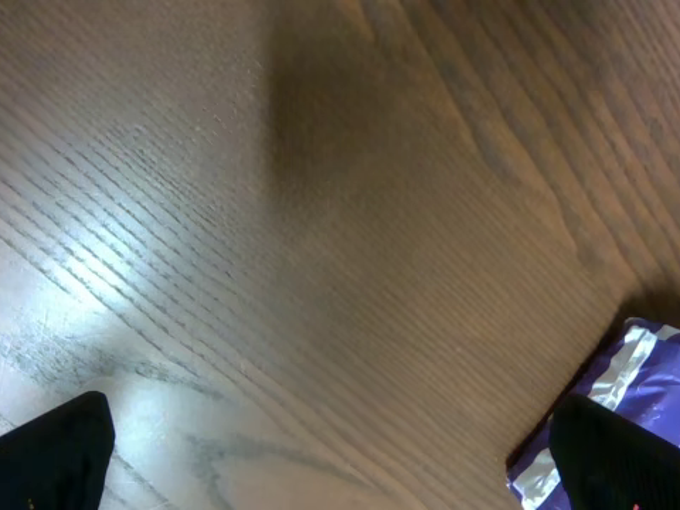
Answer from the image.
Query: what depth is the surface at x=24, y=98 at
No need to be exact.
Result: 19 cm, roughly.
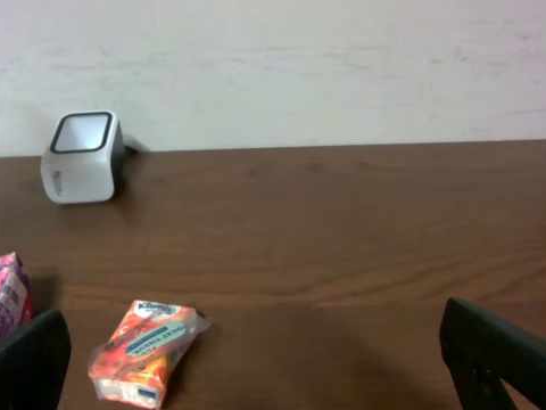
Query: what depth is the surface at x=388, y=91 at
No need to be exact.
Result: 58 cm, roughly.
